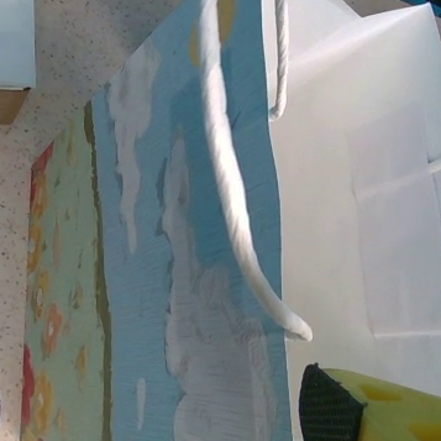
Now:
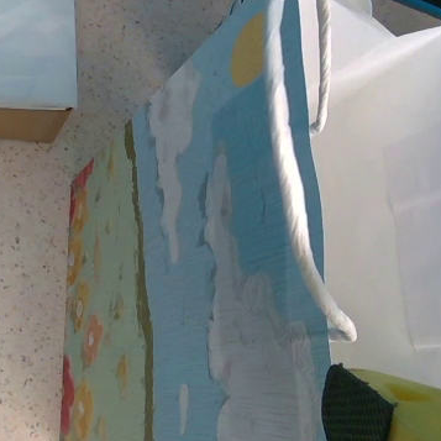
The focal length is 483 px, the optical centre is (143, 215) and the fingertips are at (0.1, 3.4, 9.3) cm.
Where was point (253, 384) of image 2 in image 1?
[209, 381]
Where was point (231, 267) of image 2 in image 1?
[188, 259]
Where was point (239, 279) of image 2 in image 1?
[196, 272]
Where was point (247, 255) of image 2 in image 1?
[204, 246]
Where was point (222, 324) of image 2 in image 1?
[179, 317]
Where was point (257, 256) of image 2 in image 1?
[214, 248]
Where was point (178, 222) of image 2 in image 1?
[136, 210]
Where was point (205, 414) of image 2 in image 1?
[162, 409]
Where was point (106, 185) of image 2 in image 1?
[66, 170]
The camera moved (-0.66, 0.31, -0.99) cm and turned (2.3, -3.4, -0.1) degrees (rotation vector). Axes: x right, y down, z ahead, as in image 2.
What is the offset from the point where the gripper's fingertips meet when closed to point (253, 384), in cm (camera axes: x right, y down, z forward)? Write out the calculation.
Same point in image 1: (209, 381)
Lens distortion: small
With the camera's turn undone = (209, 381) rotated by (-2.3, 3.4, 0.1) degrees = (239, 405)
Parallax in y = 405 - 384 = 21 px
Pixels from centre = 405 - 215 = 190 px
Depth = (focal length · move down - pixels from centre · move ahead) / parallax = (483 · 0.31 - 190 · (-0.99)) / 21 = (149.73 - (-188.1)) / 21 = 337.83 / 21 = 16.1 cm
Right of the camera = (x - centre x) · depth / focal length = (253 - 143) · 16.1 / 483 = 3.7 cm
Down from the camera = (y - centre y) · depth / focal length = (384 - 215) · 16.1 / 483 = 5.6 cm
Offset = (right, down, depth) - fingertips = (3.7, 5.6, 16.1) - (0.1, 3.4, 9.3) = (3.6, 2.2, 6.8) cm
Between the fingers? no
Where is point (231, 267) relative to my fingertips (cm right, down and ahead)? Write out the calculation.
Same point in image 1: (188, 259)
Lens distortion: small
With the camera's turn undone = (188, 259) rotated by (-2.3, 3.4, 0.1) degrees = (217, 279)
Parallax in x = 217 - 231 = -14 px
Pixels from centre = 217 - 143 = 74 px
Depth = (focal length · move right - pixels from centre · move ahead) / parallax = (483 · (-0.66) - 74 · (-0.99)) / (-14) = (-318.78 - (-73.26)) / (-14) = -245.52 / (-14) = 17.5 cm
Right of the camera = (x - centre x) · depth / focal length = (231 - 143) · 17.5 / 483 = 3.2 cm
Down from the camera = (y - centre y) · depth / focal length = (267 - 215) · 17.5 / 483 = 1.9 cm
Offset = (right, down, depth) - fingertips = (3.2, 1.9, 17.5) - (0.1, 3.4, 9.3) = (3.1, -1.5, 8.2) cm
Between the fingers? no
